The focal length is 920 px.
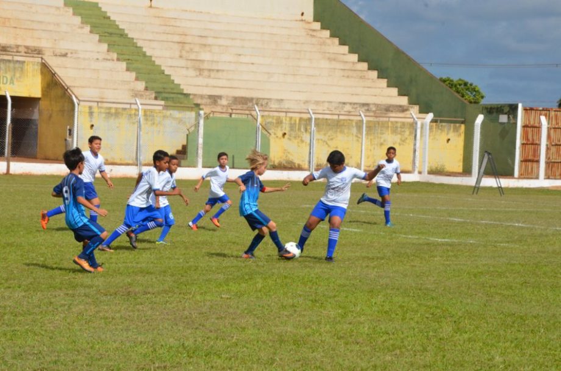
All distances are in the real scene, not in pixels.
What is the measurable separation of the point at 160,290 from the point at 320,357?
10.7 ft

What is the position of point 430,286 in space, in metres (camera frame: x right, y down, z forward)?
(1.77, 1.19, 10.80)

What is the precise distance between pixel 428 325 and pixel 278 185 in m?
25.7

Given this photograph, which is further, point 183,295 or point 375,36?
point 375,36

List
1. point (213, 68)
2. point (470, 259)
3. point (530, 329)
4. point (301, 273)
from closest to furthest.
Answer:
point (530, 329)
point (301, 273)
point (470, 259)
point (213, 68)

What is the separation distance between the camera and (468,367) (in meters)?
7.07

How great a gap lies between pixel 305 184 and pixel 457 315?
4454 mm

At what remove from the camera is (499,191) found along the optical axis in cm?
3512

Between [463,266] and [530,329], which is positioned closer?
[530,329]

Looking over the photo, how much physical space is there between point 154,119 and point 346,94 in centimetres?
1242

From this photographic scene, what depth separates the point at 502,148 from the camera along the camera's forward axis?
40375 millimetres

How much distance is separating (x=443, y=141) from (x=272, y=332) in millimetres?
35726

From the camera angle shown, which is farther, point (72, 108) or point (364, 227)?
point (72, 108)

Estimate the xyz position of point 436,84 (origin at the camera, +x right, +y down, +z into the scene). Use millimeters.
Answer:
(7819, -5080, 45938)

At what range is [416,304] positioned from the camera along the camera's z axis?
9.53 meters

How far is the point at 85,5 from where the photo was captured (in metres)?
46.4

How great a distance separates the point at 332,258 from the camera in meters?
12.9

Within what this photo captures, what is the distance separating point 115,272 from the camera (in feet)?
37.2

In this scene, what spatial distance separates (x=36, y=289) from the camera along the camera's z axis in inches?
391

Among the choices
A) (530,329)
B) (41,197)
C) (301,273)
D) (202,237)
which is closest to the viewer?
(530,329)

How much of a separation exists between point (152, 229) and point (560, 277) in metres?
8.03

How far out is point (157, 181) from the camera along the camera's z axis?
45.7 feet

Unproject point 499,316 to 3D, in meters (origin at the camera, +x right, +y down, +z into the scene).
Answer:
(2.16, 1.29, 9.02)
